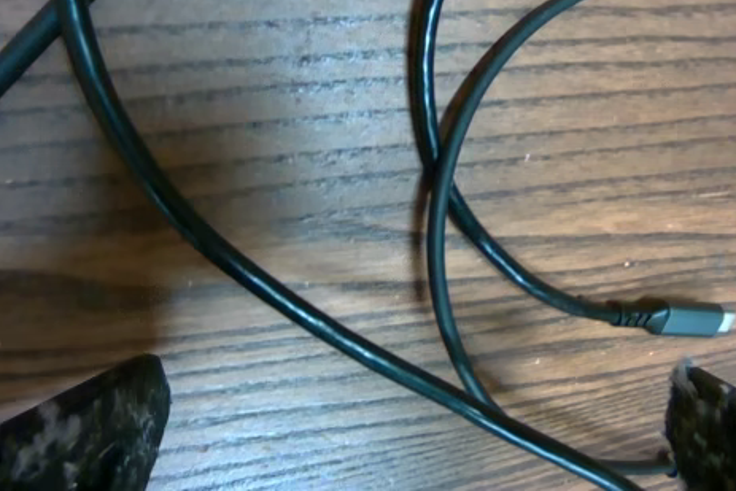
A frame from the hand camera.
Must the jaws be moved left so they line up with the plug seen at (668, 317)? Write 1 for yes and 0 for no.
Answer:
0
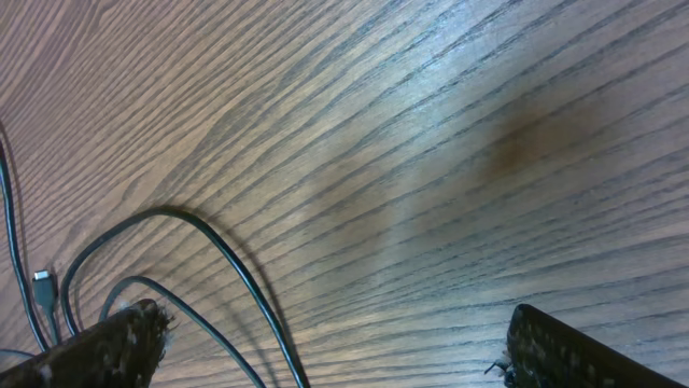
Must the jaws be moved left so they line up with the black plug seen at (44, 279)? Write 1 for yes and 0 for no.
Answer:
1
